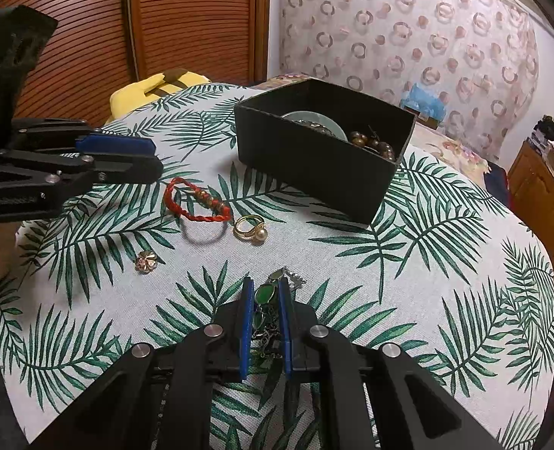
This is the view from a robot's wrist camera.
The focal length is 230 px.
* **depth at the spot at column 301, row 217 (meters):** 0.167
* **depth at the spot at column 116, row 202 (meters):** 0.171
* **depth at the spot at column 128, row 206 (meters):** 0.168
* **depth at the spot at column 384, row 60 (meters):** 1.412
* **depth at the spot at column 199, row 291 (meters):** 0.127
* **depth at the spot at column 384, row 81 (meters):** 1.547
